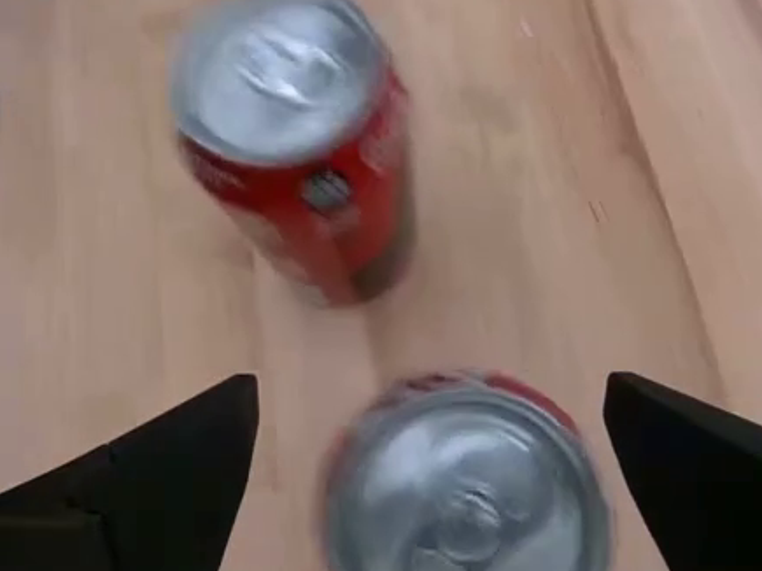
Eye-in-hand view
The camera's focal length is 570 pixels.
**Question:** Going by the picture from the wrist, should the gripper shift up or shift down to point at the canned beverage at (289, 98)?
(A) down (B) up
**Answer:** (B) up

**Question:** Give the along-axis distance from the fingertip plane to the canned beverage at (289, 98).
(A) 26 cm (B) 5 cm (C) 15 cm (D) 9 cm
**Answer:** (B) 5 cm

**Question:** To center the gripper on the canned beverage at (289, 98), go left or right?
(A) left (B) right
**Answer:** (A) left

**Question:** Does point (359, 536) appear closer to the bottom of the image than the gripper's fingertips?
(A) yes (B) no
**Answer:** (A) yes

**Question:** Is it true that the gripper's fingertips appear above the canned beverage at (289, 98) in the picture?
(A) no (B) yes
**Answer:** (A) no

